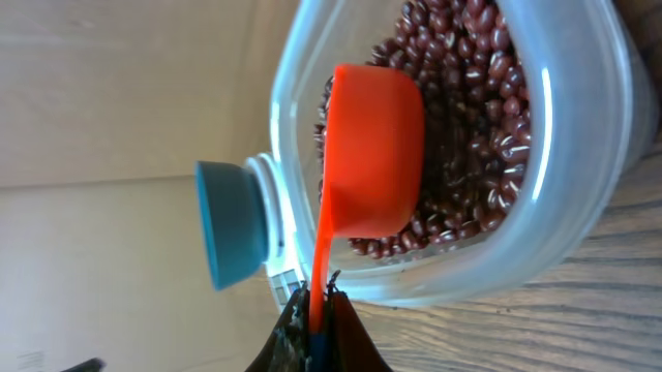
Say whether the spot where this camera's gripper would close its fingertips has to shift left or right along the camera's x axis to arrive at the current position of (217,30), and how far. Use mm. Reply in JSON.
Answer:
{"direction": "left", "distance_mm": 170}

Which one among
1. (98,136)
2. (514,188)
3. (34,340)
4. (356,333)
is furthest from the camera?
(34,340)

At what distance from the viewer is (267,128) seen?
1.617 feet

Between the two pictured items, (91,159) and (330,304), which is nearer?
(330,304)

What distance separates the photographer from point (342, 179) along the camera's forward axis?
0.321 ft

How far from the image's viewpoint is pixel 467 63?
0.371 ft

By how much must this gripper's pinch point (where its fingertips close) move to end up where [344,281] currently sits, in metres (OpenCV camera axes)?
(0.007, 0.006, 0.048)

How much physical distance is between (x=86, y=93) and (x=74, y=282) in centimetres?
66.8

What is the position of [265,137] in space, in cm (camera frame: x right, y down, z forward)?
(-9.6, -7.1, 51.2)

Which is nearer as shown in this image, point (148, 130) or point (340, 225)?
point (340, 225)

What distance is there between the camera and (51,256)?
957mm

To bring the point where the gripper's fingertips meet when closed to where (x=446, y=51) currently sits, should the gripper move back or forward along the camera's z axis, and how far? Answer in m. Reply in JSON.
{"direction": "forward", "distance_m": 0.023}

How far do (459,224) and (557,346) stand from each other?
7.0 cm

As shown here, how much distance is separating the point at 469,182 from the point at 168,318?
3.874 feet

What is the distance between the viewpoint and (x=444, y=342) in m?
0.20

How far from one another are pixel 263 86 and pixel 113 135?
47.3 cm

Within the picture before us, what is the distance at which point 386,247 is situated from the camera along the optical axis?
0.15m

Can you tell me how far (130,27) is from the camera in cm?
47.1

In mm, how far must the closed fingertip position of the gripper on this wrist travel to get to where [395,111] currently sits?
61

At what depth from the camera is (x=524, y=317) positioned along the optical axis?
0.15m

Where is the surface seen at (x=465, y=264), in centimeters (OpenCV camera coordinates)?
(3.2, 1.9, 7.8)

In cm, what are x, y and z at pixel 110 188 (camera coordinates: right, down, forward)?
(-67.6, 1.3, 103.4)

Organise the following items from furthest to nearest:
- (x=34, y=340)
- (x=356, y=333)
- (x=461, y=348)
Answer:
(x=34, y=340), (x=461, y=348), (x=356, y=333)

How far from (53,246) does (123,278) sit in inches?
8.21

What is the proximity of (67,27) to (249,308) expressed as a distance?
26.11 inches

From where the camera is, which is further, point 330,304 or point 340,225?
point 340,225

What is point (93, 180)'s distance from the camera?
97.4cm
